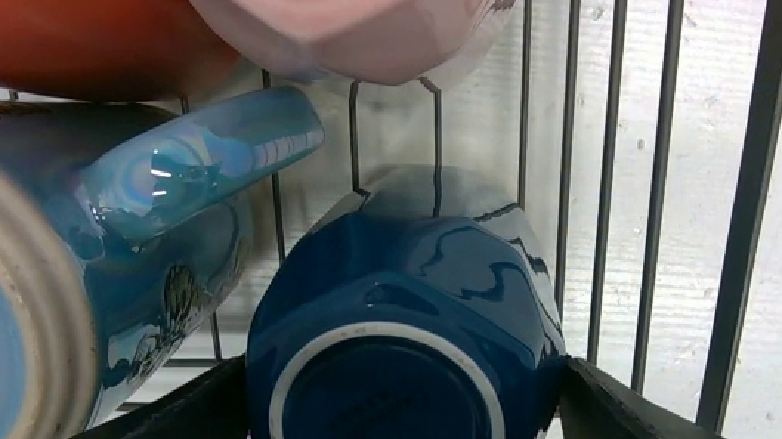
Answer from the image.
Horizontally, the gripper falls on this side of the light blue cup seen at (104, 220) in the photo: right
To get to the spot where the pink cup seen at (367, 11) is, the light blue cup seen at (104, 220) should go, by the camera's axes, 56 millimetres right, 30 millimetres up and 24 millimetres back.
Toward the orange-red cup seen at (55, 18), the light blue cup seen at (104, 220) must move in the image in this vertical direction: up.
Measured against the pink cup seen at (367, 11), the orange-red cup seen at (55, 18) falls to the left in the image.
